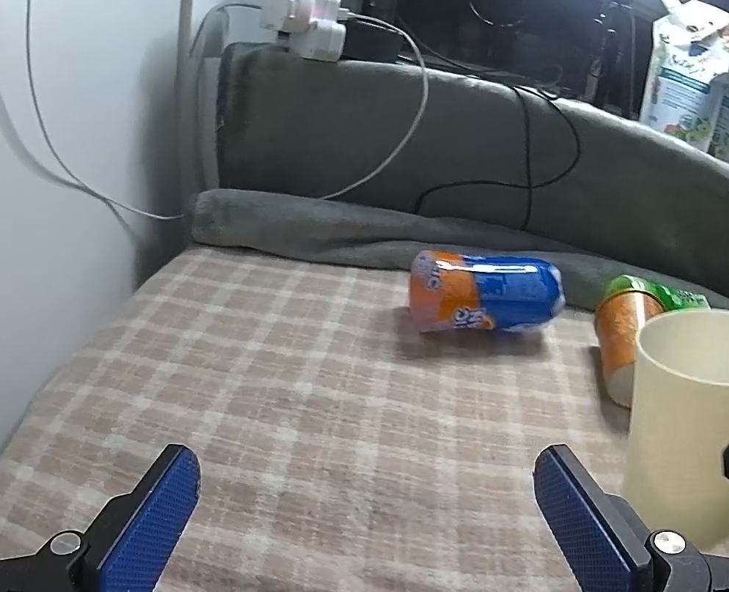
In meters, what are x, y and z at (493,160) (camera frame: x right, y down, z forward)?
(0.128, -0.136, 0.425)

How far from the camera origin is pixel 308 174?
464mm

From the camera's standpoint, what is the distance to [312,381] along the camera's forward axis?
299 millimetres

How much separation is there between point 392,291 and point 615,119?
0.296 m

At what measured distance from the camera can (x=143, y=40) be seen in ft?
1.146

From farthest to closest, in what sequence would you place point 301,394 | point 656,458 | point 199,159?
point 199,159
point 301,394
point 656,458

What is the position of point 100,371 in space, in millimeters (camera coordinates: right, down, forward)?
(-188, 51, 277)

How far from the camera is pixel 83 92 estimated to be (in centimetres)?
29.3

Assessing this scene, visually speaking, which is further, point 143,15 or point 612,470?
point 143,15

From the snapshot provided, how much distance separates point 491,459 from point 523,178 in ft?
0.950

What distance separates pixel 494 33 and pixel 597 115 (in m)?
0.817

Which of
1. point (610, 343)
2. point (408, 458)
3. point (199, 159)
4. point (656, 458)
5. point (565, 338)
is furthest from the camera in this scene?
point (199, 159)

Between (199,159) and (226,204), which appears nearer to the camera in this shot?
(226,204)

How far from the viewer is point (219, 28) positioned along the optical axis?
0.464m

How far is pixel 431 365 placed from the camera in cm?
33.0

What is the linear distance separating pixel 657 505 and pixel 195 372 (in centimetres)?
28.0

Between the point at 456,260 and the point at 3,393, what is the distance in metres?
0.366

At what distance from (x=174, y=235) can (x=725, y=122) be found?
0.750 metres

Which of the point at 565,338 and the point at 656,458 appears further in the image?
the point at 565,338

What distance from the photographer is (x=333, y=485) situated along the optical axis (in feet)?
0.747

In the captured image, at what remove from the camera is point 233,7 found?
1.566ft

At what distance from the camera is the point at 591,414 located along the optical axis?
304 mm

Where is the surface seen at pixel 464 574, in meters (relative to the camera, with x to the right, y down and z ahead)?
(0.050, 0.137, 0.188)
